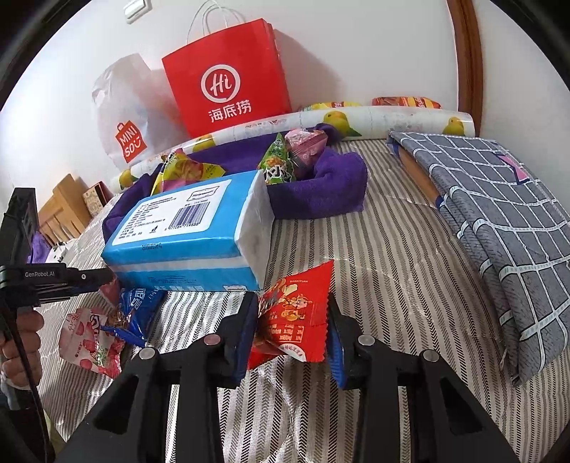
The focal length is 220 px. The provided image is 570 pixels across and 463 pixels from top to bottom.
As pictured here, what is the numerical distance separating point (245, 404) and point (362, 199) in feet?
0.639

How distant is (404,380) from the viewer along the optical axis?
0.198 feet

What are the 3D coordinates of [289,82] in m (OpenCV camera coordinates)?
(-0.001, -0.374, 0.414)

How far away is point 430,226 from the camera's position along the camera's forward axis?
174 millimetres

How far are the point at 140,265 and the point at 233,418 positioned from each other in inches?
5.40

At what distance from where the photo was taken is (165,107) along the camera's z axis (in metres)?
0.381

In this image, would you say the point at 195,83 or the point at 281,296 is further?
the point at 195,83

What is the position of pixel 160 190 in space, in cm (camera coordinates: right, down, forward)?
(-17.6, -7.1, 25.5)

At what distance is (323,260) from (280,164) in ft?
0.379

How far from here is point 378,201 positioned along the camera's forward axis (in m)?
0.215

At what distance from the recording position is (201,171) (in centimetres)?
28.1

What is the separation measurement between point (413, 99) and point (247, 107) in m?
0.370

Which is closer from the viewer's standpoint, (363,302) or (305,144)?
(363,302)

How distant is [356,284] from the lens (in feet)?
0.491

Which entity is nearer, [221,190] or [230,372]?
[230,372]

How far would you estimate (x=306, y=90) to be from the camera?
42.7 centimetres

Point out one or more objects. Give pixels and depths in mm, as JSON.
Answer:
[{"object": "red snack packet", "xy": [294, 317], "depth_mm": 96}]

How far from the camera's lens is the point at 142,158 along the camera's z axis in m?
0.412
